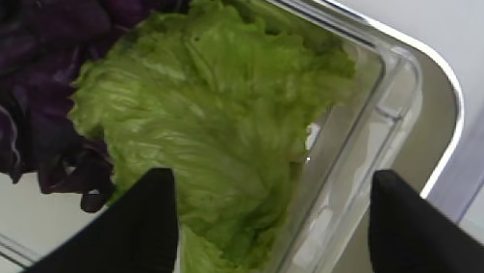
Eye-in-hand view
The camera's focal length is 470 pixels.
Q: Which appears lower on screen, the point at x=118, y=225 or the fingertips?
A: the point at x=118, y=225
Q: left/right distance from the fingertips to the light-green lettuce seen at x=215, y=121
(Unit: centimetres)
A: 2.1 centimetres left
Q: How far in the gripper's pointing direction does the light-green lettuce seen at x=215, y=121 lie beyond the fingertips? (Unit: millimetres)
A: about 51 millimetres
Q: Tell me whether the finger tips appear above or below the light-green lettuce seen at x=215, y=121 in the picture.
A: below
